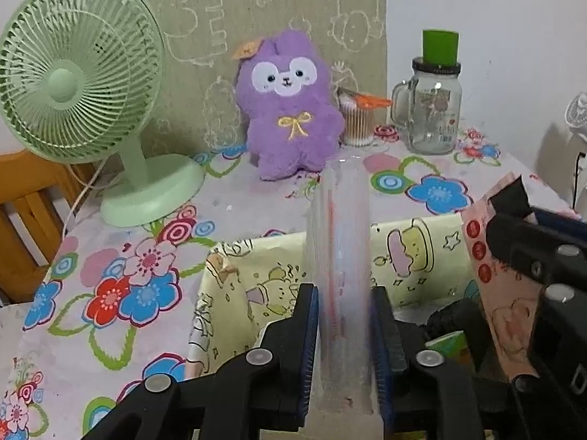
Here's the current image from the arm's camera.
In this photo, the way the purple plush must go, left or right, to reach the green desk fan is left.
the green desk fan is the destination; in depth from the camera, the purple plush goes closer
